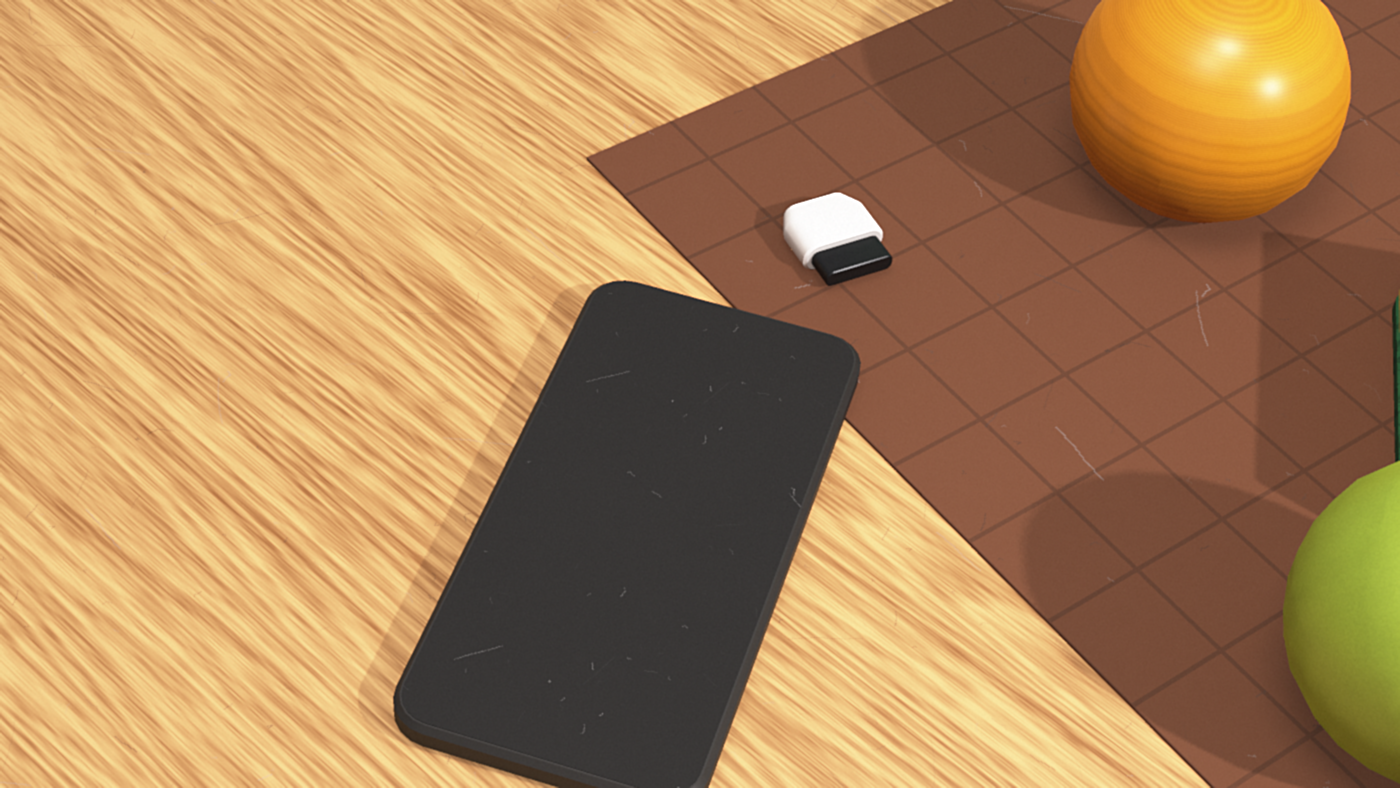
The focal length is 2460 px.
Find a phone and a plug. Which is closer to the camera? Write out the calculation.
Phone: at (632, 546), depth ≈ 61.0 cm
Plug: at (836, 238), depth ≈ 68.9 cm
Compare the depths: 61.0 < 68.9
Closer to the camera: phone
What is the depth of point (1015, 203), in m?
0.718
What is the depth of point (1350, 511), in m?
0.564
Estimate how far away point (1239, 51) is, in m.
0.666
